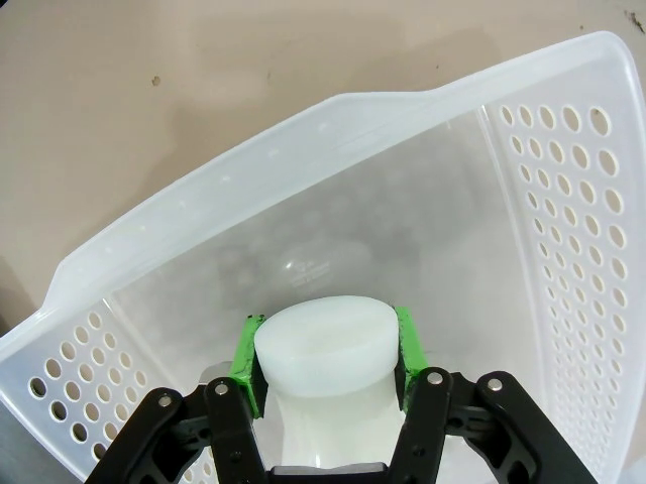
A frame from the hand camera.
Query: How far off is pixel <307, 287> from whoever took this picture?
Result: approximately 15.5 centimeters
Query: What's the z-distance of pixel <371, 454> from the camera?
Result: approximately 12.5 centimeters
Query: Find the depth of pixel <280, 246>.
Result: approximately 14.8 centimeters
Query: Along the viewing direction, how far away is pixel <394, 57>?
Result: approximately 12.4 centimeters
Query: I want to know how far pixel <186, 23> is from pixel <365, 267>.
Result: approximately 12.3 centimeters
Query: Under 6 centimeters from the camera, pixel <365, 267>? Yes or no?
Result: no
